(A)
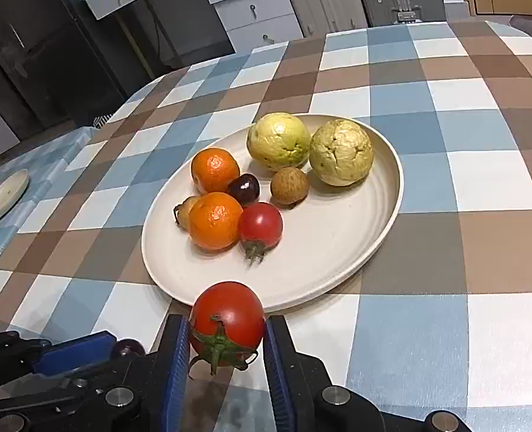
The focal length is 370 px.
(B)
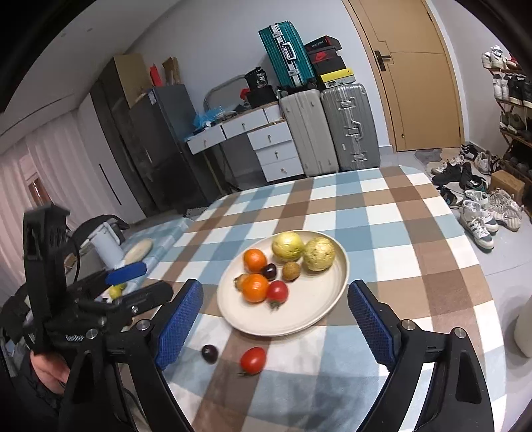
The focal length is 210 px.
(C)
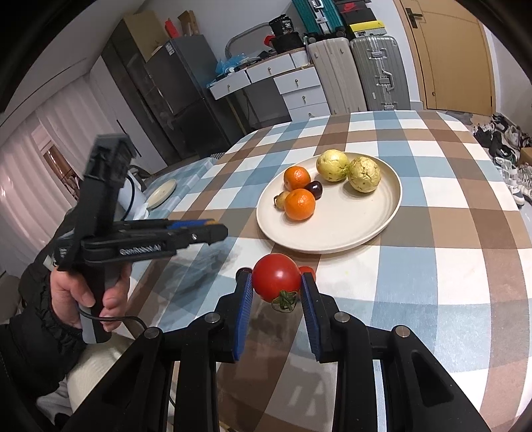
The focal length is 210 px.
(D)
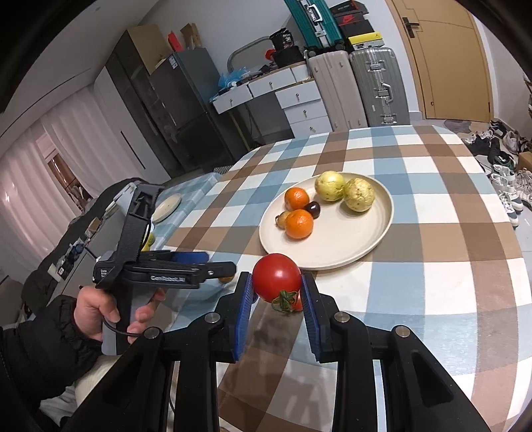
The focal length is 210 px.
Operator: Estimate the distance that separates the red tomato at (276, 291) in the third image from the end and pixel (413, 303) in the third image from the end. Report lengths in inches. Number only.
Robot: 7.1
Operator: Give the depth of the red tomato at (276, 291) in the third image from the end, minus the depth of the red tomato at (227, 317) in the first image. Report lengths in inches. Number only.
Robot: 5.8
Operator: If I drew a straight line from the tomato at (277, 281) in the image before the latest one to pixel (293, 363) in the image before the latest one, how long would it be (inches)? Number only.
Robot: 4.1
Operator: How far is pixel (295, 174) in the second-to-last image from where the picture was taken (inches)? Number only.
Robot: 11.3
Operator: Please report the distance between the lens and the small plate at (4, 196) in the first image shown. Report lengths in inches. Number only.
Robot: 30.3
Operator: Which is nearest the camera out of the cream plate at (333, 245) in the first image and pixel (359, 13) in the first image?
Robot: cream plate at (333, 245) in the first image
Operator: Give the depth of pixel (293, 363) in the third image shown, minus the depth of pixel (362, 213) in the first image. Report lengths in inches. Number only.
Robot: -3.6
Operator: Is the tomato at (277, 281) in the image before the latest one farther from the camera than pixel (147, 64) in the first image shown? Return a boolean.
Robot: False
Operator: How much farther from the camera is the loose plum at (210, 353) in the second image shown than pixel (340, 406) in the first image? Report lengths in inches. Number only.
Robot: 5.6
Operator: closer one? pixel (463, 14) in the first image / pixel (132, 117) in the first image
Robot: pixel (132, 117) in the first image
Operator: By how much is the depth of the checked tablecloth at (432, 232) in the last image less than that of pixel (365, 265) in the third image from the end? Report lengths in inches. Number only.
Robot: 2.8
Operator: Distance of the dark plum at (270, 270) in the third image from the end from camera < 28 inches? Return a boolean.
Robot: True
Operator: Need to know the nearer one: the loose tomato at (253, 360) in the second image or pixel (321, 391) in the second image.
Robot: pixel (321, 391) in the second image
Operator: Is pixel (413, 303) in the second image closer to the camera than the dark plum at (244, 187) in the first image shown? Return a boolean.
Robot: True
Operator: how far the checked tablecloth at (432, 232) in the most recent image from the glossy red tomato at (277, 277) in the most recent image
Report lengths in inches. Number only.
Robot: 9.0
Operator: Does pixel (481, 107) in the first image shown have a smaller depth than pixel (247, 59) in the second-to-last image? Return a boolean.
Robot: True
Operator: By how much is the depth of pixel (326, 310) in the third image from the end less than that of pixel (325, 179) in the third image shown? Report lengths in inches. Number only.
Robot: 2.5
